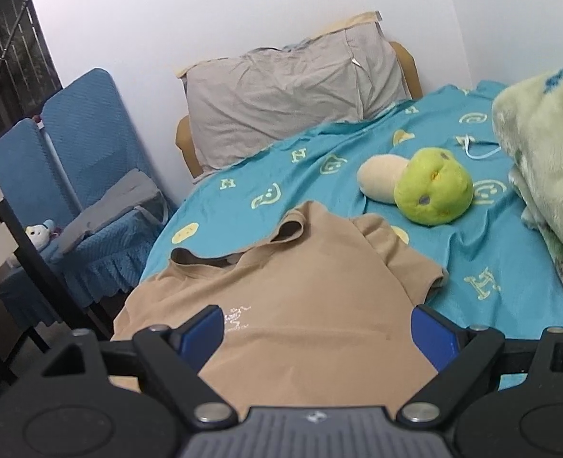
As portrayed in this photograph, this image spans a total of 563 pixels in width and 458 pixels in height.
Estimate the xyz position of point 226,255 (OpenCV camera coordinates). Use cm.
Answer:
(-8.9, 4.3, 57.1)

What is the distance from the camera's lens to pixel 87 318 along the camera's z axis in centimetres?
86.9

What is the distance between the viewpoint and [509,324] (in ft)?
0.98

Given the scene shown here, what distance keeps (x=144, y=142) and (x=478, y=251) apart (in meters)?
1.26

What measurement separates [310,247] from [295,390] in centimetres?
23.4

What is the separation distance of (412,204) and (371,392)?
0.28 m

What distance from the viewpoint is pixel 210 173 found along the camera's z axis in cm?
108.2

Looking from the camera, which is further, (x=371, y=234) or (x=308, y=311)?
(x=371, y=234)

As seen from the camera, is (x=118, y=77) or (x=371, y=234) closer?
(x=371, y=234)

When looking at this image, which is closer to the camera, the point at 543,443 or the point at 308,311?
the point at 543,443

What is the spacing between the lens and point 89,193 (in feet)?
4.31

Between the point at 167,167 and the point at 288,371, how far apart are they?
1.18 meters

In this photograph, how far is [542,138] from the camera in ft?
0.86

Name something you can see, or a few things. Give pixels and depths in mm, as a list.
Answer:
- green plush toy [432, 190]: 458 mm

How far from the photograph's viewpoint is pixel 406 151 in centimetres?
71.9

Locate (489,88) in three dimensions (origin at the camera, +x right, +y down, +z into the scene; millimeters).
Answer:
(626, -434, 888)

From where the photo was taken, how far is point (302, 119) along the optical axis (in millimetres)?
992

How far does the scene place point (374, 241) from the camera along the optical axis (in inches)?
17.43
